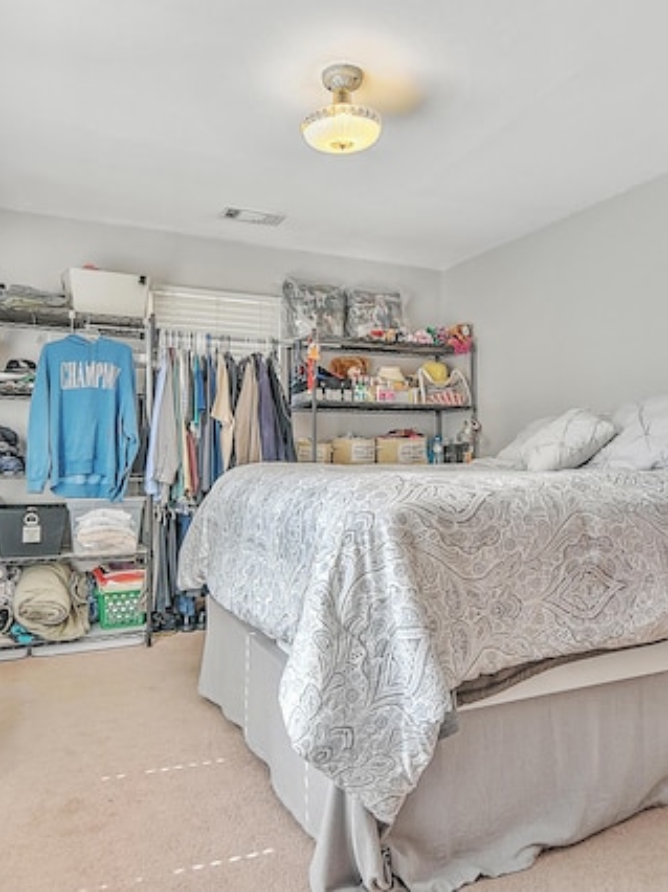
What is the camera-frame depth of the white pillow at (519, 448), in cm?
317.2
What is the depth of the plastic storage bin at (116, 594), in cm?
352.9
